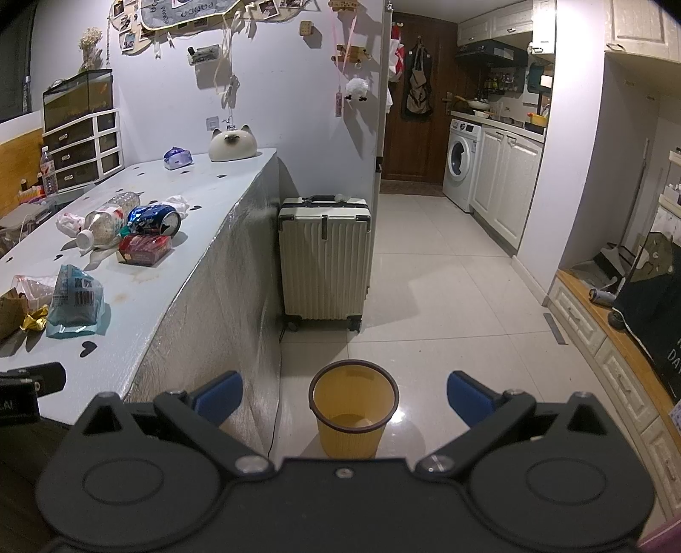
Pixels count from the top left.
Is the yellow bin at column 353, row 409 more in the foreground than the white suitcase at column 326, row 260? Yes.
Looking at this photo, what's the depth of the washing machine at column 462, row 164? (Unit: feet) ~8.6ft.
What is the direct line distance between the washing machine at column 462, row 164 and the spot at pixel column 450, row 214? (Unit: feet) ~1.7ft.
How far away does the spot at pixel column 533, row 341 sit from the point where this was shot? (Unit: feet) ~4.6ft.
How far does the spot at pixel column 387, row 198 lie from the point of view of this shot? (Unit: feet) ~9.7ft.
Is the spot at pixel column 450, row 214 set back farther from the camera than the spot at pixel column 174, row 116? Yes.
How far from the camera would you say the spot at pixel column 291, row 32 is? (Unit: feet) ~2.9ft.
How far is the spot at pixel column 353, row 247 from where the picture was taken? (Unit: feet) ~3.9ft.
